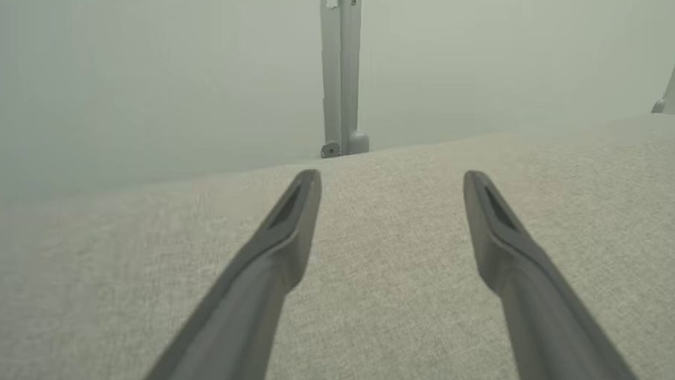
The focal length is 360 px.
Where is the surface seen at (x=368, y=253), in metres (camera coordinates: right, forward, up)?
(0.018, 0.211, -0.037)

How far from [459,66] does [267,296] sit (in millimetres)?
709

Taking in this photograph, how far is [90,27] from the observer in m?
0.473

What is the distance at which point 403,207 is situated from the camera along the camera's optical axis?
25.1 cm

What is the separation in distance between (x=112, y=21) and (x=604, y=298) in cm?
59.2

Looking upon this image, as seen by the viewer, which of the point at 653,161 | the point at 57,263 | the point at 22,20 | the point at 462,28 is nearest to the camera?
the point at 57,263

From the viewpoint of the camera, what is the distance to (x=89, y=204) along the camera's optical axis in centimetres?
27.1

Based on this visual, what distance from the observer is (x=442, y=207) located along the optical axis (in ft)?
0.817

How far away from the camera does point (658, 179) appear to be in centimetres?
28.1

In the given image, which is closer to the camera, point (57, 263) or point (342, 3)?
point (57, 263)

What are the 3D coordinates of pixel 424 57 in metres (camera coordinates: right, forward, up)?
(0.162, 0.647, 0.249)

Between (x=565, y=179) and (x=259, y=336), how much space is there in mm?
296

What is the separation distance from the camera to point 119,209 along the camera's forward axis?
0.863ft

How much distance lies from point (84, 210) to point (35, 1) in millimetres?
354

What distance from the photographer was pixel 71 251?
0.225 metres

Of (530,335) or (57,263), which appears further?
(57,263)

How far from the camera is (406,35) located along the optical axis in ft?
2.014

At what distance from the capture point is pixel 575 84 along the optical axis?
0.790 meters

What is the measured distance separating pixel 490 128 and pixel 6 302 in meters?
0.806

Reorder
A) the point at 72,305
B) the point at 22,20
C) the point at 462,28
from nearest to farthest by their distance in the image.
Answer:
the point at 72,305, the point at 22,20, the point at 462,28

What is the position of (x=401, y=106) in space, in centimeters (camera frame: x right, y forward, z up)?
(12.5, 68.8, 16.3)

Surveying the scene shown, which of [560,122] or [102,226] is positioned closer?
[102,226]

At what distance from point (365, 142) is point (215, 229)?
1.624 feet
